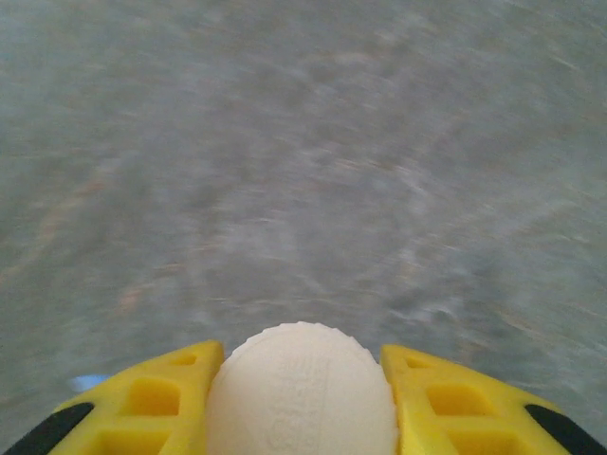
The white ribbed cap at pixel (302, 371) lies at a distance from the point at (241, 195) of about 17.0 cm.
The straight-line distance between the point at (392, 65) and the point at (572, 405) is 18.6 cm.
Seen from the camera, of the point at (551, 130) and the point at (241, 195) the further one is the point at (241, 195).
